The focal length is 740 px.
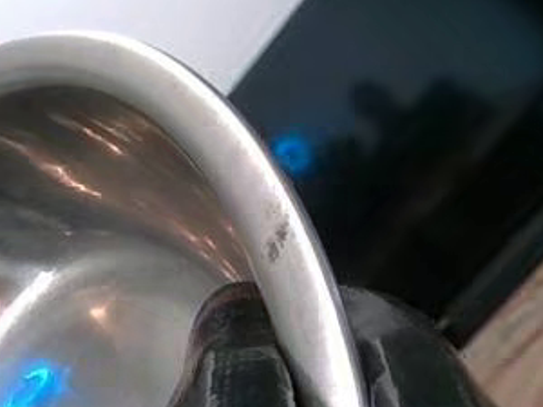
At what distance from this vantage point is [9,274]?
160 mm

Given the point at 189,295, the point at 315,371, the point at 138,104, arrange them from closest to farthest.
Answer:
the point at 315,371
the point at 138,104
the point at 189,295

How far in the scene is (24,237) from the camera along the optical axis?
15.5cm

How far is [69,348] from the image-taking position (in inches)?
6.00

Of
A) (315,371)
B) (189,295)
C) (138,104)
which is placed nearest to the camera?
(315,371)

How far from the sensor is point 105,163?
12.9 cm

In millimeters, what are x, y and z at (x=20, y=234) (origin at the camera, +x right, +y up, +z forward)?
(-54, -7, 155)

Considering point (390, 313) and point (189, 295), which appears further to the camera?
point (189, 295)

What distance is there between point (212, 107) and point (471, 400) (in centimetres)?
4.7

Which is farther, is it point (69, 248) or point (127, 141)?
point (69, 248)

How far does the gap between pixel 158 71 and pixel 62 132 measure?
3.7cm

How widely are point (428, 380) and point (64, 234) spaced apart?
4.05 inches

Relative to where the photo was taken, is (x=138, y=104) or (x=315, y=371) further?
(x=138, y=104)

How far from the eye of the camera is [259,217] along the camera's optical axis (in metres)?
0.080

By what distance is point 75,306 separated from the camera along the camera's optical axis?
0.502 feet

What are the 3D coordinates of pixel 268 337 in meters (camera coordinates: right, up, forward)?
(0.000, -0.014, 0.074)

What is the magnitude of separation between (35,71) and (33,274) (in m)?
0.057

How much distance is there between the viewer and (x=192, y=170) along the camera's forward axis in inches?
3.90

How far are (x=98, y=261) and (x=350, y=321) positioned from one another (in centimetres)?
8.6

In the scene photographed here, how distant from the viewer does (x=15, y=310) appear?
0.531 ft

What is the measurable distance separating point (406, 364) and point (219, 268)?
5.8 cm

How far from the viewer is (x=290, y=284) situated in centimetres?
7.5

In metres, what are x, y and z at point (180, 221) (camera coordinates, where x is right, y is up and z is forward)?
(-0.016, -0.003, 0.126)
